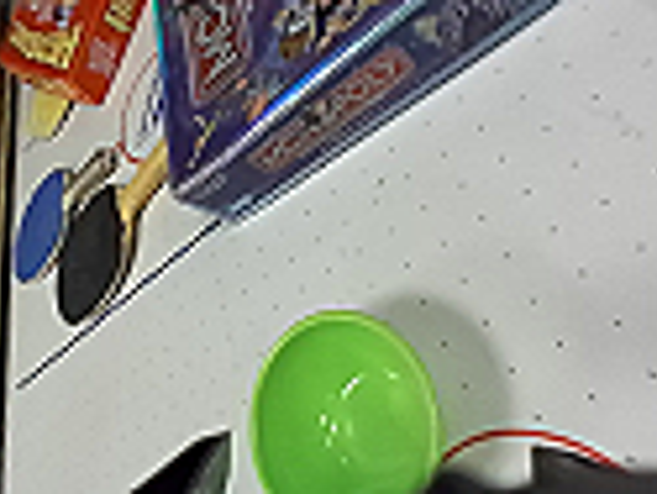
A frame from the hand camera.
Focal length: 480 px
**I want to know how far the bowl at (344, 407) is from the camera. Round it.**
11 in.

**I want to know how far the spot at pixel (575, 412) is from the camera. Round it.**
9 in.

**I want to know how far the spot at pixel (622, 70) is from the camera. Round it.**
9 in.

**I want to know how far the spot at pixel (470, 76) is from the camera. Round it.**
12 in.

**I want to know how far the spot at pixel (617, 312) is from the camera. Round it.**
9 in.

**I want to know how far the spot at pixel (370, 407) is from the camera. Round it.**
11 in.

